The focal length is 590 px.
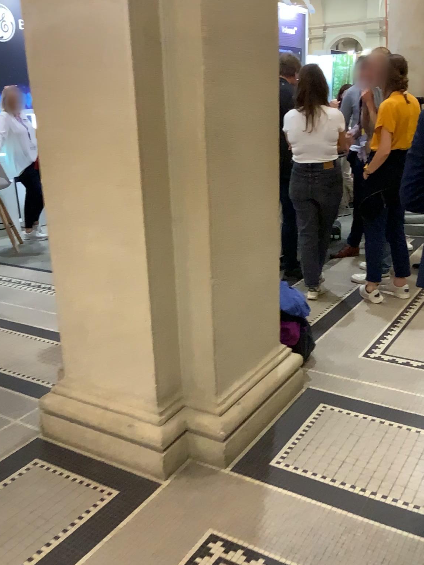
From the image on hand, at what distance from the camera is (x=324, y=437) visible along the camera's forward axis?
8.71 feet

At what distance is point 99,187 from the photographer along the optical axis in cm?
230

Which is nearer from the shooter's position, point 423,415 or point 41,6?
point 41,6

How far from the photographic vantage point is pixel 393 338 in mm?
3647

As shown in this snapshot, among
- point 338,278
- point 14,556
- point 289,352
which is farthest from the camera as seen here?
point 338,278

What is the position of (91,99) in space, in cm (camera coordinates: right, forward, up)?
(-46, 221, 70)

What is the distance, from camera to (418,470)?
94.4 inches

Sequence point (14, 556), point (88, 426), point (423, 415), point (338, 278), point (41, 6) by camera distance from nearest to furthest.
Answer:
point (14, 556)
point (41, 6)
point (88, 426)
point (423, 415)
point (338, 278)

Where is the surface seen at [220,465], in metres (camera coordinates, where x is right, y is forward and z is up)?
(0.04, 2.47, -0.76)

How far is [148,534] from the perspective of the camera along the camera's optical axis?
2.11 metres

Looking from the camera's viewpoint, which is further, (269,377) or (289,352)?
(289,352)

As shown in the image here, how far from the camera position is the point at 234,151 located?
7.95 ft

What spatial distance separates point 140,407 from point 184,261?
646mm

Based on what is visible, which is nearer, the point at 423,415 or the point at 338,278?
the point at 423,415

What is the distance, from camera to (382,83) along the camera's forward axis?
3.99 m

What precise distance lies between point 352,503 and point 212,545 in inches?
22.1

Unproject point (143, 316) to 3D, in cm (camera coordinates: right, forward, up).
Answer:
(-27, 235, -14)

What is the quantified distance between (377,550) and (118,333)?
1.26 m

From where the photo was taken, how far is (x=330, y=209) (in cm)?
436

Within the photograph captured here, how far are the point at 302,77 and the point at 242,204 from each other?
1899 mm

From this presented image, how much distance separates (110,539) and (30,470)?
59 cm

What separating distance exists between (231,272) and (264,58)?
3.08 feet

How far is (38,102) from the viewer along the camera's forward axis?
2.34 m
